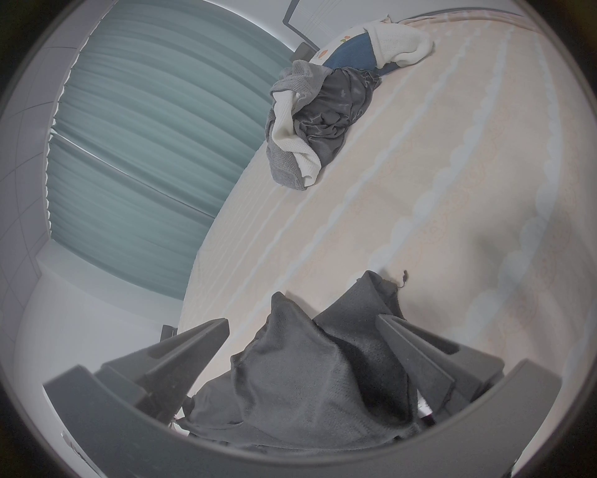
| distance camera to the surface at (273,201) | 34 cm |
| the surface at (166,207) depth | 133 cm |
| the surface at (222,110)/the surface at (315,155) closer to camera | the surface at (315,155) |
